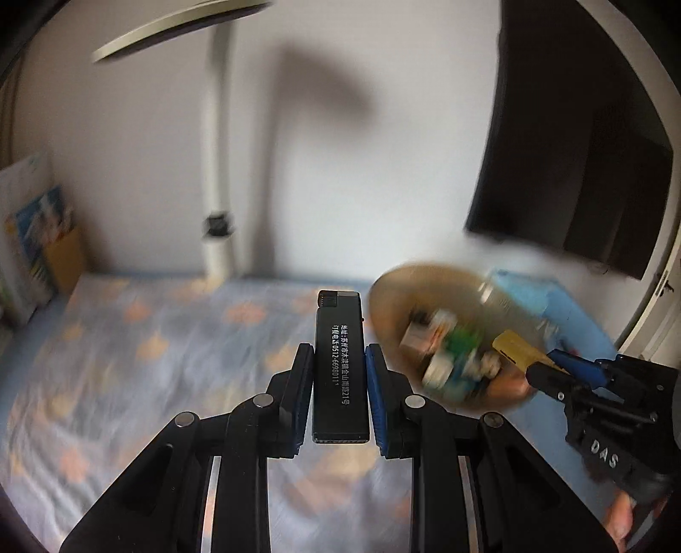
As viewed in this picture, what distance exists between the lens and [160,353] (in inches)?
10.53

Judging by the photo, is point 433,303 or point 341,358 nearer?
point 341,358

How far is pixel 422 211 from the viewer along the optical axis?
0.397 metres

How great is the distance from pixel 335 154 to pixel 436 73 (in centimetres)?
20.4

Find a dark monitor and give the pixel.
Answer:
[574,148]

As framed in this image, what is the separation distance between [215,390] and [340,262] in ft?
0.925

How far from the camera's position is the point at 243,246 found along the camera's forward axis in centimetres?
40.9

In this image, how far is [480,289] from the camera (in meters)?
0.385

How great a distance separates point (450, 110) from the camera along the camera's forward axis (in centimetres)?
30.0

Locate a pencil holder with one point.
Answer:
(59, 259)

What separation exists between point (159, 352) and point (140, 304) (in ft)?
0.354

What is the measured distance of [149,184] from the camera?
1.055 feet

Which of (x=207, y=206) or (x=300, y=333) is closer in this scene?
(x=207, y=206)

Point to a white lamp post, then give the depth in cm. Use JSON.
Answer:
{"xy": [216, 250], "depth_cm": 31.5}

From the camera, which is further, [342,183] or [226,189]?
[342,183]

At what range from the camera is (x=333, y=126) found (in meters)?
0.316

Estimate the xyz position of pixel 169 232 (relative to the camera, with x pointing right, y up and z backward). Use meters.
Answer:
(-0.284, 0.089, -0.371)

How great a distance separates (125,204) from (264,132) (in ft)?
0.914

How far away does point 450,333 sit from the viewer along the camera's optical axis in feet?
1.141

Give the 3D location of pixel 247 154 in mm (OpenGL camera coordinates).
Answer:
(-128, 186, -327)

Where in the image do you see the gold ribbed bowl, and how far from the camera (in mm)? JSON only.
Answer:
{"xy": [392, 294], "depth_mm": 371}

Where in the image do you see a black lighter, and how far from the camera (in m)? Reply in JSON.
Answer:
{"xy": [339, 361], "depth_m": 0.112}
